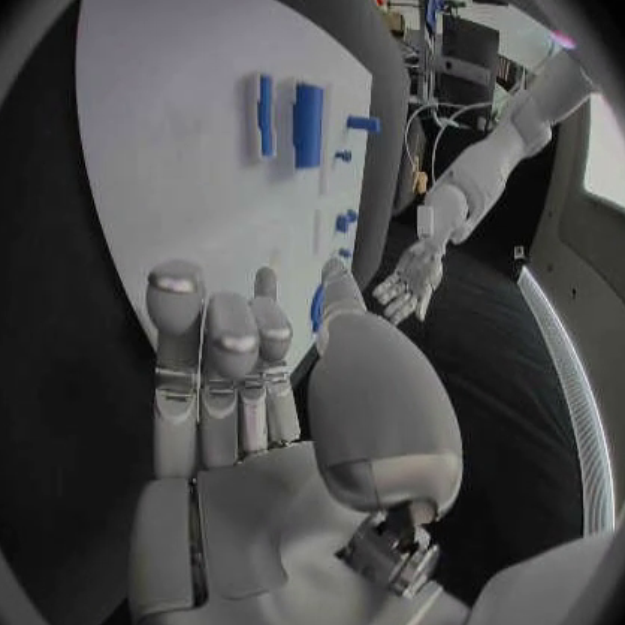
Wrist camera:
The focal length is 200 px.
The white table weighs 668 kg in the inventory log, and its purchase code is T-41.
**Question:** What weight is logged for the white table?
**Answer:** 668 kg

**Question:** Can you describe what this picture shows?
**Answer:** A grey robot hand is in front of a white tabletop with several blue pieces on it, and another robot arm and hand reaches in from the upper right.

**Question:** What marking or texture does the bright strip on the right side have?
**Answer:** Fine ridged lines

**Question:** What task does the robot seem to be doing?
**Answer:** Handling blue parts on a table

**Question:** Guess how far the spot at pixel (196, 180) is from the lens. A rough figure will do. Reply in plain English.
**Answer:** Approximately 11 cm.

